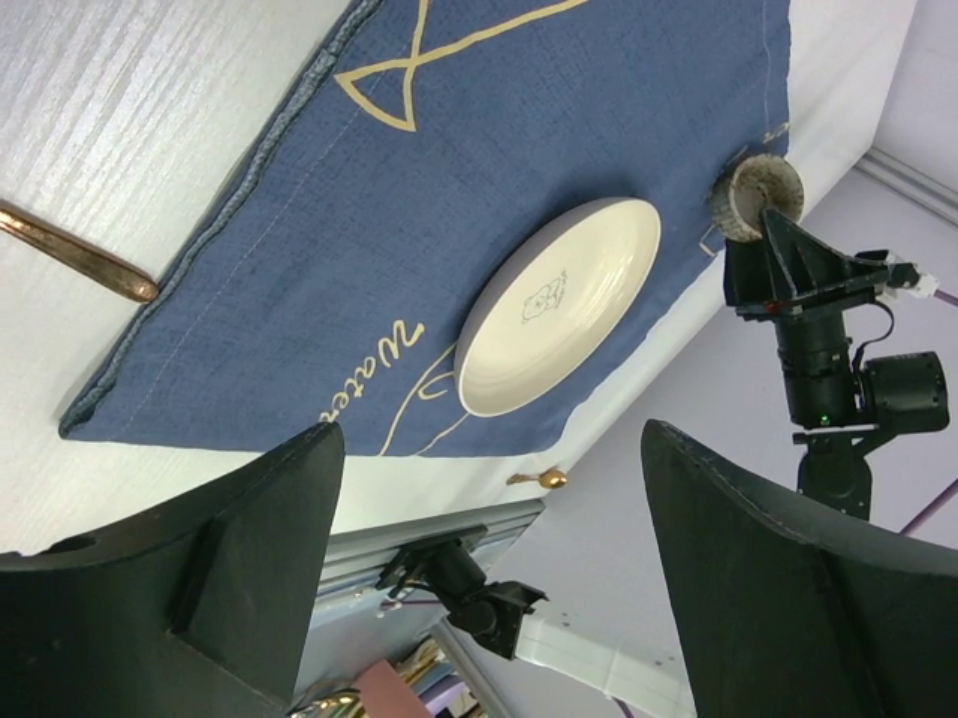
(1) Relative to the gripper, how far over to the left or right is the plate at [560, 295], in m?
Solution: 0.054 m right
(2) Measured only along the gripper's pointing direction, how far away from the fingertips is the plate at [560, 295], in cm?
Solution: About 25.3 cm
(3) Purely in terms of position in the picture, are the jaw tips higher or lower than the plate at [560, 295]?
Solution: Lower
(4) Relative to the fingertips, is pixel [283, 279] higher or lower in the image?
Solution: Higher
